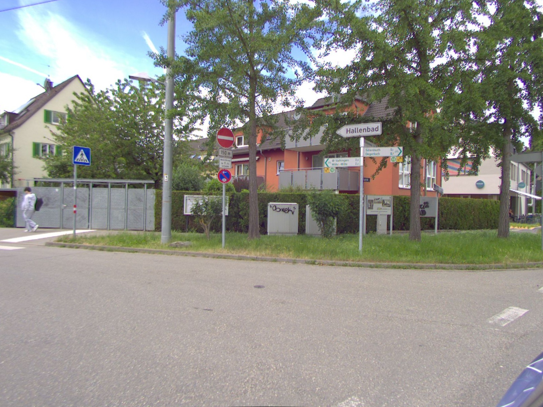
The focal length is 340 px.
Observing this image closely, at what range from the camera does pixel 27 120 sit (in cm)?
2731

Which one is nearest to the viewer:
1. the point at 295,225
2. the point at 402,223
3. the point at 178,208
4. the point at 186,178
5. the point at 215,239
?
the point at 215,239

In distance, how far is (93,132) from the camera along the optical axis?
59.5 feet

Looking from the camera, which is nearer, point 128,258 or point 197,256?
point 128,258

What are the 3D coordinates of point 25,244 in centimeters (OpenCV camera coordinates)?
(-842, 133, 1143)

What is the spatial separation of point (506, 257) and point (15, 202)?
1946 centimetres

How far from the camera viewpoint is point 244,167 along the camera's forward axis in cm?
3170

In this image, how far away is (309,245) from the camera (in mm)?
9614

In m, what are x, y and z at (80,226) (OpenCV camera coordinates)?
(-8.64, 1.00, 15.14)

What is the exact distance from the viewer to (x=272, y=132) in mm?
12831

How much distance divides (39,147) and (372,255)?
29864 mm

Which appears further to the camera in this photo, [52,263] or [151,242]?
[151,242]

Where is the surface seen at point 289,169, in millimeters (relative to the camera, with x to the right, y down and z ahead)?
(1293, -2276, 23555)

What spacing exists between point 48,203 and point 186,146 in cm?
855

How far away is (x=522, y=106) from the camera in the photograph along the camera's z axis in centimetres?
1238

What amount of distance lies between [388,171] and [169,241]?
14183mm

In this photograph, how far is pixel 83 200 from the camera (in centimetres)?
1517

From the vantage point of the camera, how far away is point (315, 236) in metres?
11.4

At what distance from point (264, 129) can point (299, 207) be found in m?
4.46

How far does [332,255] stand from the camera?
887 cm

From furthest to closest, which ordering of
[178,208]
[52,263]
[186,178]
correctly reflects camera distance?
[186,178] > [178,208] > [52,263]

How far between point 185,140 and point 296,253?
1350cm

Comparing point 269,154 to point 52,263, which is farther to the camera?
point 269,154
